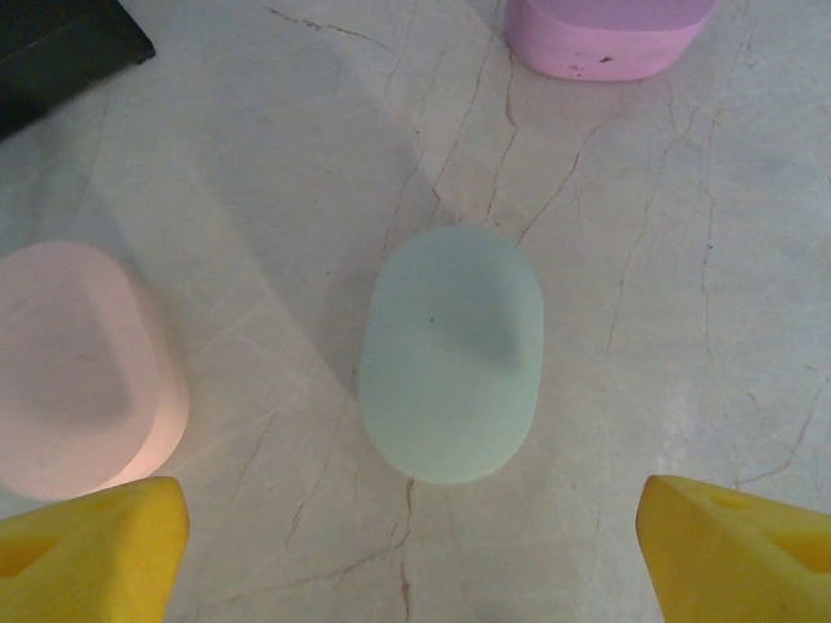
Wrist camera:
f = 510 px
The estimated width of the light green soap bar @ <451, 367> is 4.0 cm.
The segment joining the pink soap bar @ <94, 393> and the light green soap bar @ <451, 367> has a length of 7.7 cm.
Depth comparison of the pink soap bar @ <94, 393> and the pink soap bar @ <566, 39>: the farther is the pink soap bar @ <566, 39>.
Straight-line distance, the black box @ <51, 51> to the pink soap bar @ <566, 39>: 14.5 cm.
